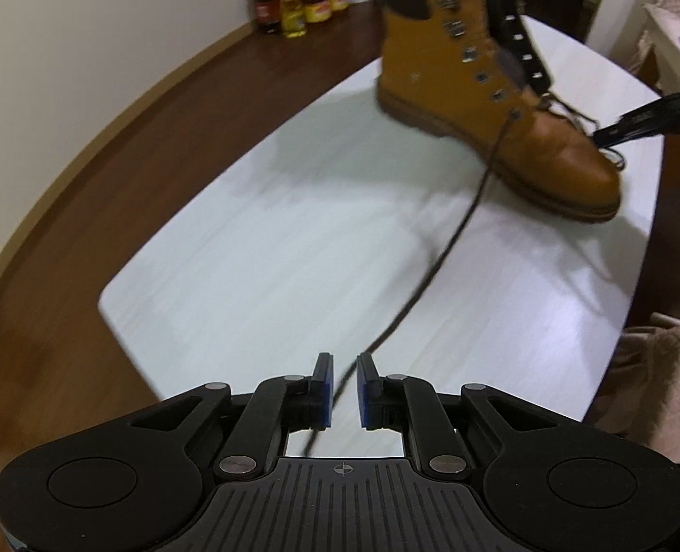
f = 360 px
How far away does pixel column 87, row 302 sit from the point where this was shot?
A: 68.9cm
B: 160.0cm
C: 105.0cm
C

Distance of pixel column 577, row 279 from the lens?
A: 26.9cm
B: 244.8cm
C: 56.2cm
D: 117.3cm
A

What's the camera depth reading for pixel column 213, row 16?
A: 282.4cm
B: 133.7cm
B

Roughly how far is pixel column 577, row 279 from pixel column 119, row 15 in the actual scene?
A: 170.3cm
B: 278.3cm
A

Estimate depth: pixel column 423, row 358.
A: 26.9cm
B: 15.2cm
A

